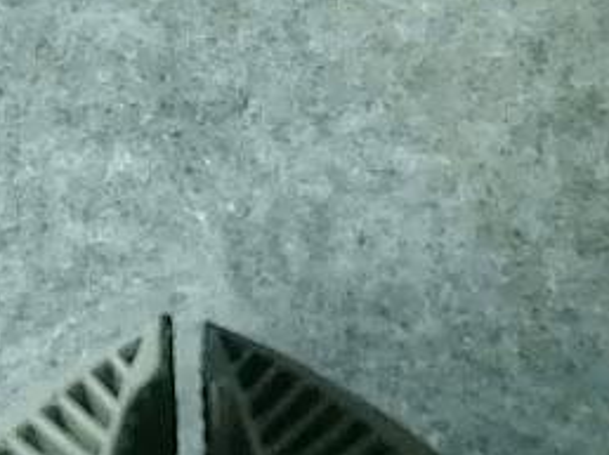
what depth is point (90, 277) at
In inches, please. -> The depth is 6.2 in.
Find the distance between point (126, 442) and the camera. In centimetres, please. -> It's roughly 10.6 cm from the lens.
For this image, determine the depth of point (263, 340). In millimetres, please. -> It's roughly 156 mm from the lens.
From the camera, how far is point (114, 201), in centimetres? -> Depth: 16.1 cm.
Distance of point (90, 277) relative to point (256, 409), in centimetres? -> Roughly 5.3 cm in a straight line.
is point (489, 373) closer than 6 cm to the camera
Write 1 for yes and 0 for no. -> 0
